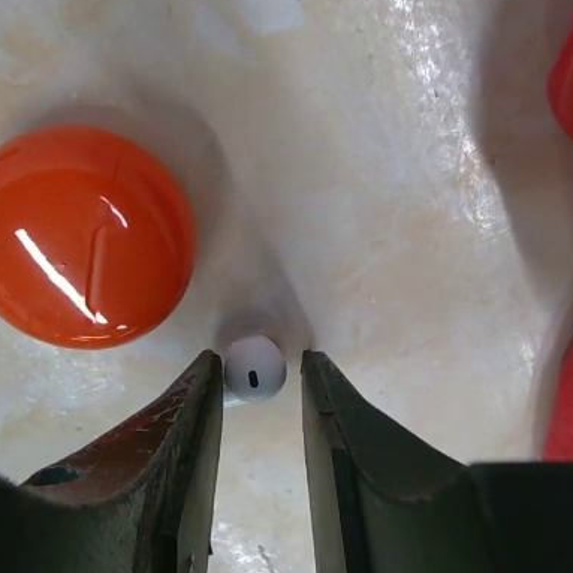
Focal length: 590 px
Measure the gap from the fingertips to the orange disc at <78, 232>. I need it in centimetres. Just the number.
5.8

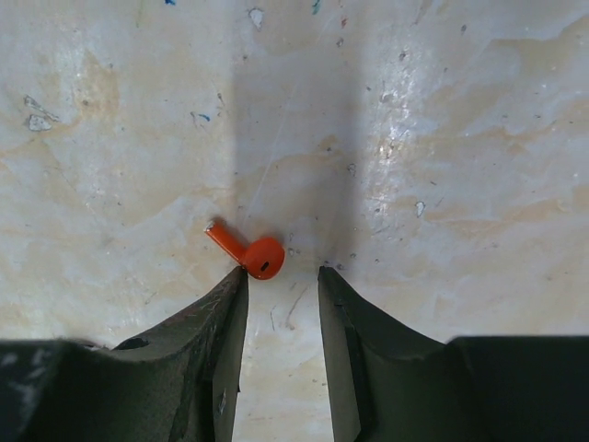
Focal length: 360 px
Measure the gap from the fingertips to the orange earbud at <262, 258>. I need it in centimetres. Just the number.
1.3

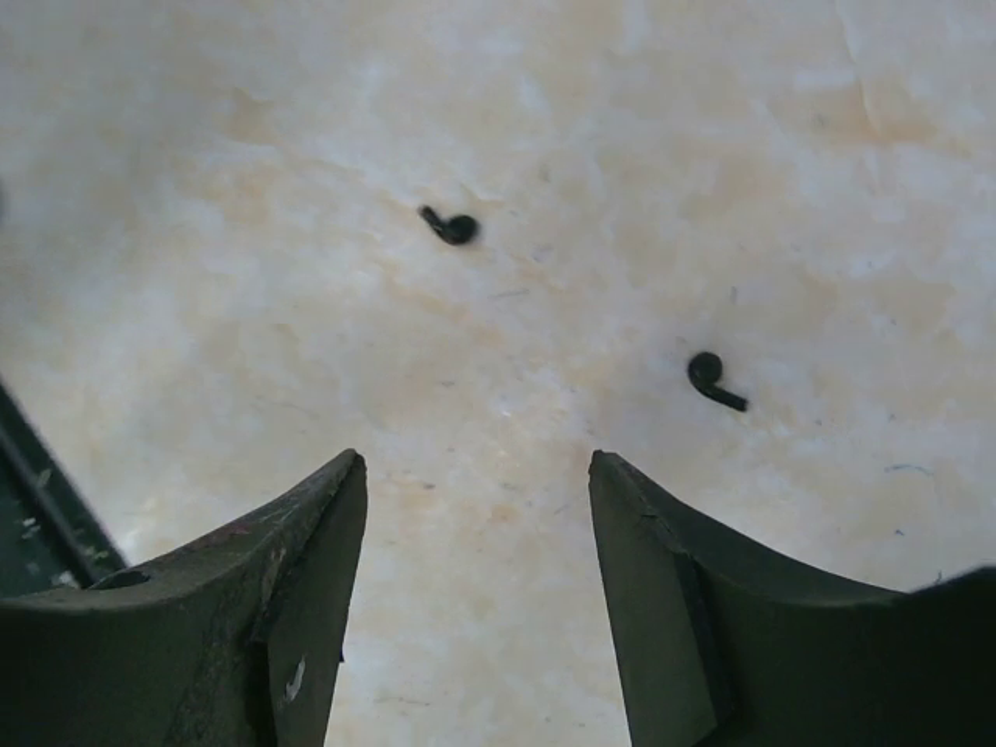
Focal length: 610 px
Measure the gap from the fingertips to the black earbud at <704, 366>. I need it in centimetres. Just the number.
16.0

